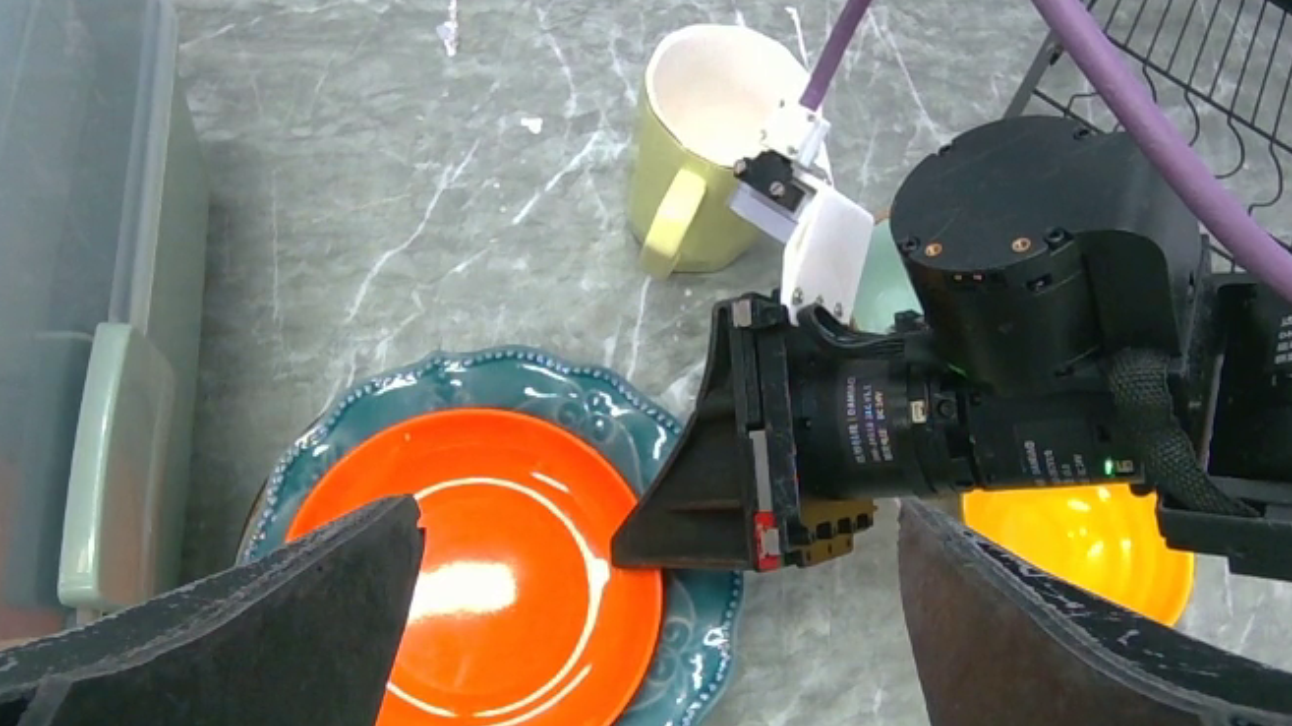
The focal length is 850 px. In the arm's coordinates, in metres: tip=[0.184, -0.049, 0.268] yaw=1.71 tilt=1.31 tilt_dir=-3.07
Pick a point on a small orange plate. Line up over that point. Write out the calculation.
Small orange plate: pixel (526, 652)
Going straight down, the gripper lands at: (546, 676)
Offset right in the picture ≈ -0.010 m
Offset up in the picture ≈ 0.010 m
Picture right, in the arm's axes = (cos(yaw), sin(yaw)) = (cos(1.71), sin(1.71)) = (-0.139, 0.990)
Picture up, in the arm's axes = (-sin(yaw), cos(yaw)) = (-0.990, -0.139)
Move = offset right * picture right + offset up * picture up = -0.010 * (-0.139, 0.990) + 0.010 * (-0.990, -0.139) = (-0.009, -0.011) m
Target = tip + move = (0.184, -0.049) + (-0.009, -0.011) = (0.175, -0.060) m
Length of the move = sqrt((-0.009)^2 + (-0.011)^2) = 0.014 m
Lined up to begin with (within 0.02 m)? 0.014 < 0.02, so yes
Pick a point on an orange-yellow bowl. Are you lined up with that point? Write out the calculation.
Orange-yellow bowl: pixel (1080, 532)
Going straight down, the gripper lands at: (546, 676)
Offset right in the picture ≈ 0.270 m
Offset up in the picture ≈ 0.083 m
Picture right, in the arm's axes = (cos(yaw), sin(yaw)) = (cos(1.71), sin(1.71)) = (-0.139, 0.990)
Picture up, in the arm's axes = (-sin(yaw), cos(yaw)) = (-0.990, -0.139)
Move = offset right * picture right + offset up * picture up = 0.270 * (-0.139, 0.990) + 0.083 * (-0.990, -0.139) = (-0.120, 0.256) m
Target = tip + move = (0.184, -0.049) + (-0.120, 0.256) = (0.064, 0.207) m
Length of the move = sqrt((-0.120)^2 + 0.256^2) = 0.283 m
Lined up (within 0.02 m)? 0.283 >= 0.02, so no
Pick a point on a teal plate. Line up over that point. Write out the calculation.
Teal plate: pixel (508, 376)
Going straight down, the gripper lands at: (546, 676)
Offset right in the picture ≈ -0.027 m
Offset up in the picture ≈ 0.131 m
Picture right, in the arm's axes = (cos(yaw), sin(yaw)) = (cos(1.71), sin(1.71)) = (-0.139, 0.990)
Picture up, in the arm's axes = (-sin(yaw), cos(yaw)) = (-0.990, -0.139)
Move = offset right * picture right + offset up * picture up = -0.027 * (-0.139, 0.990) + 0.131 * (-0.990, -0.139) = (-0.126, -0.045) m
Target = tip + move = (0.184, -0.049) + (-0.126, -0.045) = (0.058, -0.094) m
Length of the move = sqrt((-0.126)^2 + (-0.045)^2) = 0.134 m
Lined up to begin with (within 0.02 m)? 0.134 >= 0.02, so no
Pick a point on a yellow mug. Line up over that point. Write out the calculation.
Yellow mug: pixel (722, 71)
Going straight down, the gripper lands at: (546, 676)
Offset right in the picture ≈ 0.057 m
Offset up in the picture ≈ 0.272 m
Picture right, in the arm's axes = (cos(yaw), sin(yaw)) = (cos(1.71), sin(1.71)) = (-0.139, 0.990)
Picture up, in the arm's axes = (-sin(yaw), cos(yaw)) = (-0.990, -0.139)
Move = offset right * picture right + offset up * picture up = 0.057 * (-0.139, 0.990) + 0.272 * (-0.990, -0.139) = (-0.277, 0.019) m
Target = tip + move = (0.184, -0.049) + (-0.277, 0.019) = (-0.093, -0.030) m
Length of the move = sqrt((-0.277)^2 + 0.019^2) = 0.278 m
Lined up to begin with (within 0.02 m)? 0.278 >= 0.02, so no
